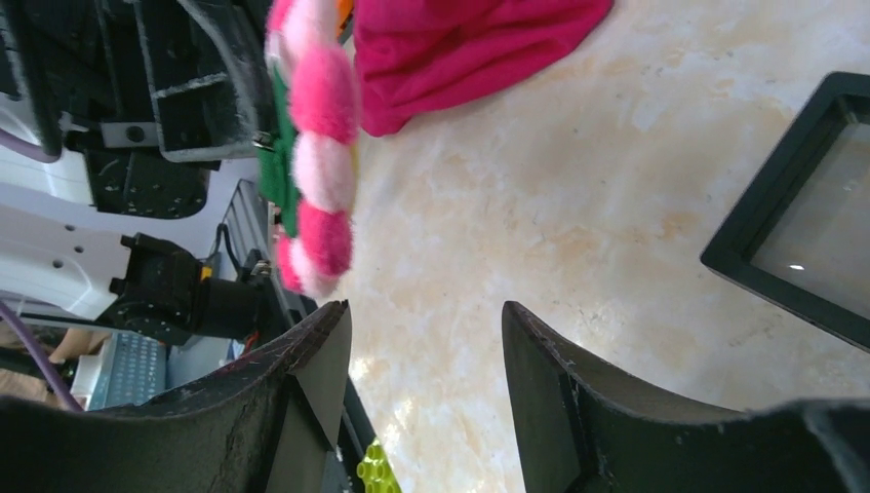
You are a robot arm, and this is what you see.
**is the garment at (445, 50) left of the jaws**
No

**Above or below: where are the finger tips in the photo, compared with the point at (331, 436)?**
Above

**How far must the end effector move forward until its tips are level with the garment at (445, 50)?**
8.5 in

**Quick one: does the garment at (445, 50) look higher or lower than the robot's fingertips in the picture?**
Higher

